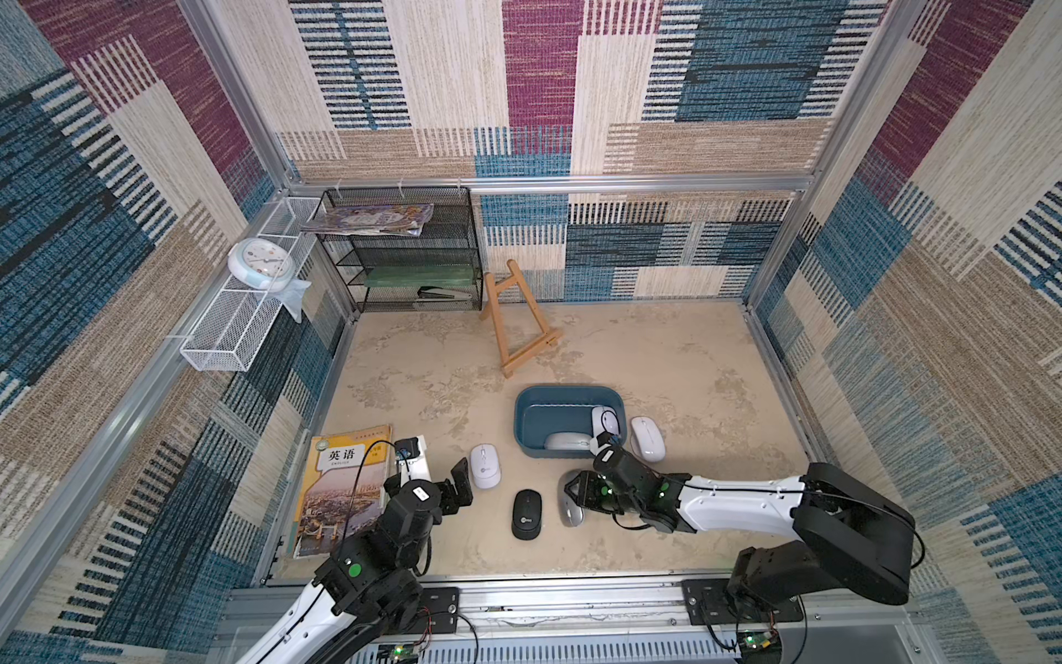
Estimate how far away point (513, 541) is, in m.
0.825
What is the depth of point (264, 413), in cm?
87.4
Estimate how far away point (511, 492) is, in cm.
89.2
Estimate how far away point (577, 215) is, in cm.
105.1
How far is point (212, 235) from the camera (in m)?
0.743
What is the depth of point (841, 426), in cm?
92.5
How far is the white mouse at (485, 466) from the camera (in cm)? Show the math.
True span ≈ 10.0 cm
Opposite edges: (485, 442), (485, 489)
Apparent span = 489 − 442 = 47 px
Focal length ≈ 420 px
Depth = focal length × true span ÷ apparent span = 420 × 10.0 ÷ 47 = 89.4 cm
